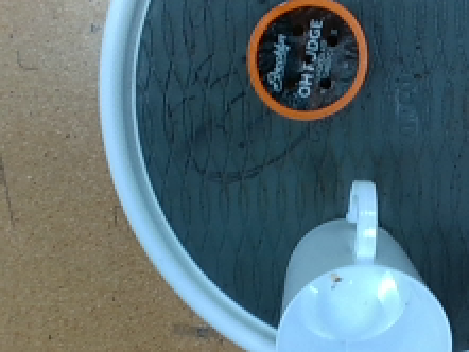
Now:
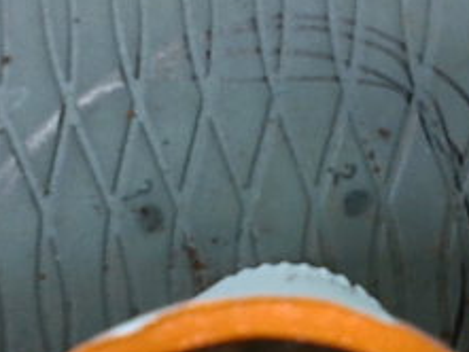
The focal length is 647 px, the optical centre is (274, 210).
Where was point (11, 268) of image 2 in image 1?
[216, 18]
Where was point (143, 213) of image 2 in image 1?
out of view
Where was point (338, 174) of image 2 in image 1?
out of view
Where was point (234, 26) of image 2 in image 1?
out of view
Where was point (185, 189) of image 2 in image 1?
out of view
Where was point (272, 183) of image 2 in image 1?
out of view
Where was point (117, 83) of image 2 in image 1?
out of view
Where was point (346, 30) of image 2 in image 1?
out of view
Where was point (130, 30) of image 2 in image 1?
out of view
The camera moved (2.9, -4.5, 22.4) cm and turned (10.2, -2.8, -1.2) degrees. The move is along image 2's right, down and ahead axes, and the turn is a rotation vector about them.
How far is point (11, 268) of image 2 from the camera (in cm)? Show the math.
Match in image 1: (216, 18)
Lens distortion: small
Without the rotation = (216, 18) rotated by (-10.2, 2.8, 1.2) degrees = (252, 138)
Disparity in x = 252 − 11 = 241 px
Pixels from centre = 252 − 274 = -22 px
Depth = (focal length × move right − pixels from centre × move ahead) ÷ disparity = (647 × 2.9 − (-22) × 22.4) ÷ 241 = (1876.3 − (-492.8)) ÷ 241 = 2369.1 ÷ 241 = 9.8 cm
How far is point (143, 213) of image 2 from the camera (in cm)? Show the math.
Match in image 1: out of view, so can't triangulate
Depth by eye ≈ 9.6 cm
